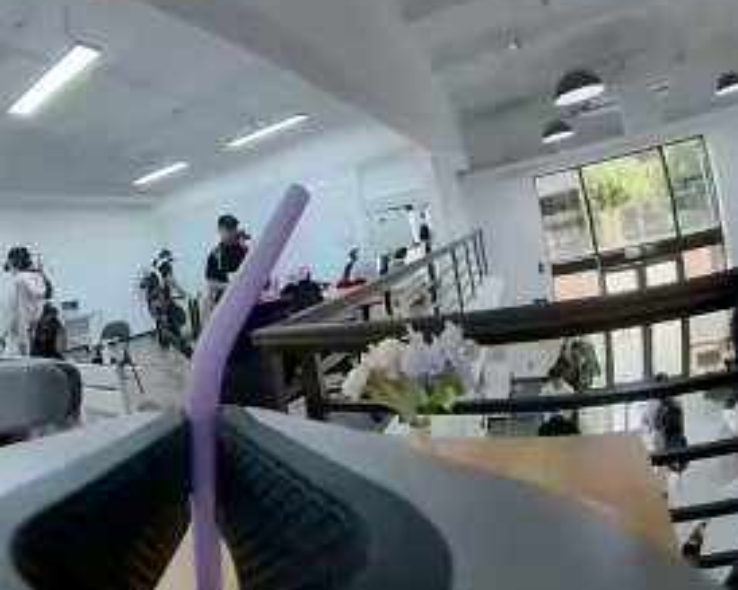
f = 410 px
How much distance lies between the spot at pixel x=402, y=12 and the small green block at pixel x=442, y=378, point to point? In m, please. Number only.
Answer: Small green block not found
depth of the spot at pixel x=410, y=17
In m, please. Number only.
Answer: 4.07
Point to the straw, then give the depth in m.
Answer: x=211, y=448, 0.10 meters
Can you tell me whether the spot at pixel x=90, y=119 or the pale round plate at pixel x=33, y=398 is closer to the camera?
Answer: Can't see any pale round plate
